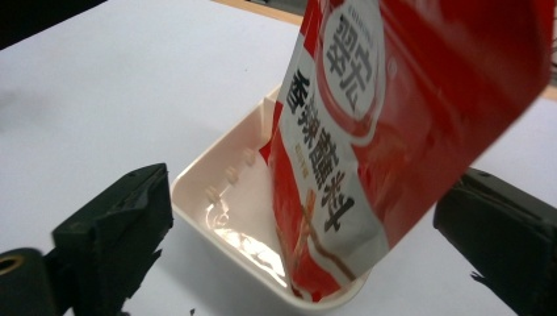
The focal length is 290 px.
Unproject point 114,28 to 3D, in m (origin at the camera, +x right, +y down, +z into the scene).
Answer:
(-0.263, -0.208, 0.457)

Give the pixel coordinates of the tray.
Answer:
(216, 191)

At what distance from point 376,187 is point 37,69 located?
0.49 metres

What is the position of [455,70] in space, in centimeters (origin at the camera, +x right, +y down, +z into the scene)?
(4.2, -2.1, 6.8)

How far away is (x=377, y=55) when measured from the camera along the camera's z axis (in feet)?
0.33

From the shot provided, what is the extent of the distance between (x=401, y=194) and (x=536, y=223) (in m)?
0.03

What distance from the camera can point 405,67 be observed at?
85 mm

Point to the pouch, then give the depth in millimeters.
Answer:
(393,99), 93 millimeters

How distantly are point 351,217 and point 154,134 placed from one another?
25.9cm

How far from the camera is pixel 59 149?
0.31 metres

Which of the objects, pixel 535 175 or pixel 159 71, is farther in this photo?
pixel 159 71

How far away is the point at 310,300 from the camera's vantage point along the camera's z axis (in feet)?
0.52

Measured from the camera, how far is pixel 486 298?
20.5cm

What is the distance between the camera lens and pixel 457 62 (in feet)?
0.22

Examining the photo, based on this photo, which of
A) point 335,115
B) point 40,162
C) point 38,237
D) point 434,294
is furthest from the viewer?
point 40,162

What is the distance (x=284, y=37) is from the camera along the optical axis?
1.383 ft

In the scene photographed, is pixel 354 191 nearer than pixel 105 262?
No

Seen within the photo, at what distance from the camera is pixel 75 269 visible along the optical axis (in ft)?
0.19

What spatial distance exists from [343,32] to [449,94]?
0.07 meters
